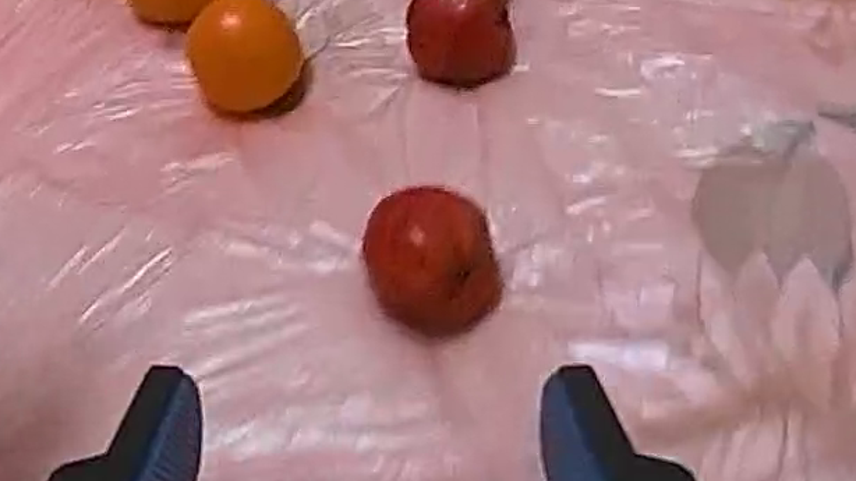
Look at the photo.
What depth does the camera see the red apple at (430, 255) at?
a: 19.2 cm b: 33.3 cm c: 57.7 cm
a
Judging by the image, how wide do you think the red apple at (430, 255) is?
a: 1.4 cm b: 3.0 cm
b
